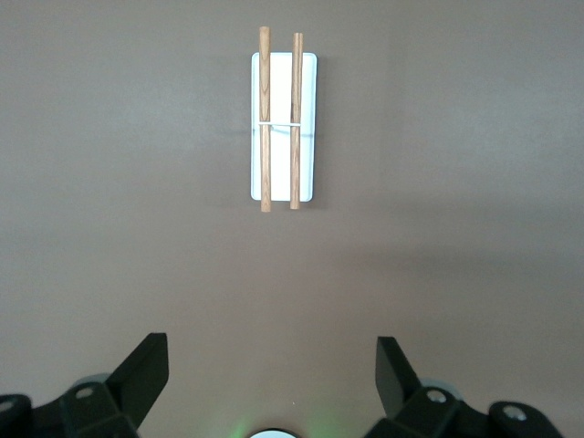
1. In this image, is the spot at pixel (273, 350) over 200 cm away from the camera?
no
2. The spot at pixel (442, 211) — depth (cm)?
61.4 cm
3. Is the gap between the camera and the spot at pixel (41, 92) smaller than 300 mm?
no
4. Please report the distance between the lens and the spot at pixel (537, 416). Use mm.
103 mm
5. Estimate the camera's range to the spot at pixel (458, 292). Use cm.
64.0 cm
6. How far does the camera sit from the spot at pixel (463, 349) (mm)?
661 mm
